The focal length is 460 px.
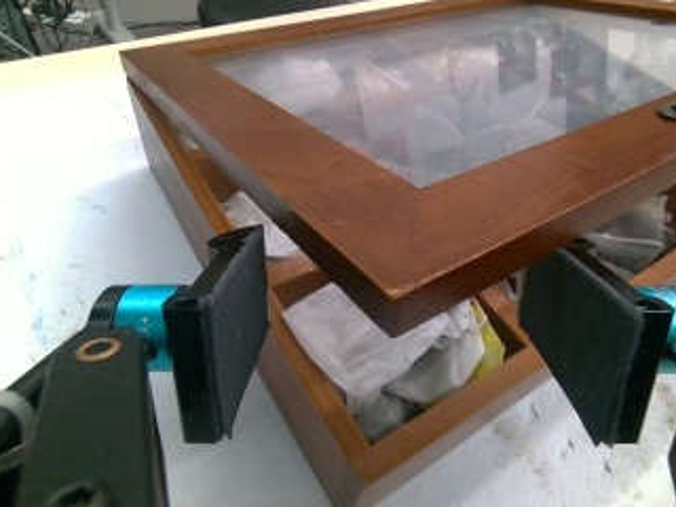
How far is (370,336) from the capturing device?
0.427 feet

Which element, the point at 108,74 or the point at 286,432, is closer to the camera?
the point at 286,432

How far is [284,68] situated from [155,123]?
58 millimetres

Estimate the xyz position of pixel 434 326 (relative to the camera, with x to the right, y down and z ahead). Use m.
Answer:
(0.029, 0.022, 0.135)

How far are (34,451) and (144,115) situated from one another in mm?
167

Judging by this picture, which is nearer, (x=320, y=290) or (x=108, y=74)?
(x=320, y=290)

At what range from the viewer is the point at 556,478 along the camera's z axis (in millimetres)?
161

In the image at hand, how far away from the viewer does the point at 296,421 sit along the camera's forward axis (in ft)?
0.481

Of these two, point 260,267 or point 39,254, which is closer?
point 260,267

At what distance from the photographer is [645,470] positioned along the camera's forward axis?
165mm

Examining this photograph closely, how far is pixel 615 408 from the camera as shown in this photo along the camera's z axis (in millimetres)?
68

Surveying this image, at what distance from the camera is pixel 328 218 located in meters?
0.079

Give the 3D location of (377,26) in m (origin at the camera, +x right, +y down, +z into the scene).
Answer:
(0.022, -0.124, 0.250)

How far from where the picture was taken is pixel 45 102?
0.890 ft

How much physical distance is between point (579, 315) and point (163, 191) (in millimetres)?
204

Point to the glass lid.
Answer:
(457, 117)

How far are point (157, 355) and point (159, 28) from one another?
1976 mm

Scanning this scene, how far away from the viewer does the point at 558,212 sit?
7.7 cm
